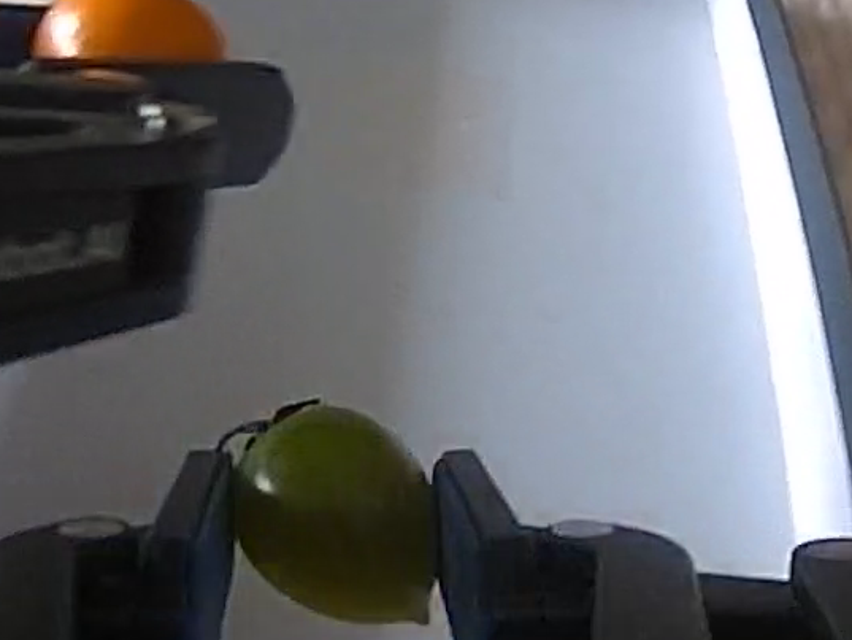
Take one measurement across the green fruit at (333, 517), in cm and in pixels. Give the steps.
Actual size ≈ 2.6 cm
Edges: (333, 405), (333, 616)
Size in pixels = 616 − 405 = 211 px
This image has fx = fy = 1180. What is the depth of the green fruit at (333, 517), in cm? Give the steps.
Depth = focal length × actual size / size in pixels = 1180 × 2.6 / 211 = 14.5 cm
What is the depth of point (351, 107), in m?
0.317
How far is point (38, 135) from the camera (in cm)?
10.1
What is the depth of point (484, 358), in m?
0.252
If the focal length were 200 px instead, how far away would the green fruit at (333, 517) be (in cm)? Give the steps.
Depth = focal length × actual size / size in pixels = 200 × 2.6 / 211 = 2.5 cm
